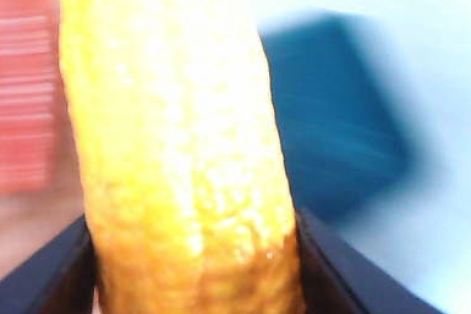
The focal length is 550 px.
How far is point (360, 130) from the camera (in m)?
0.438
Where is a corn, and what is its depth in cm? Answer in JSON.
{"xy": [170, 141], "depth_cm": 9.2}
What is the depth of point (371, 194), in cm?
41.9
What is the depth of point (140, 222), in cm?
9.2
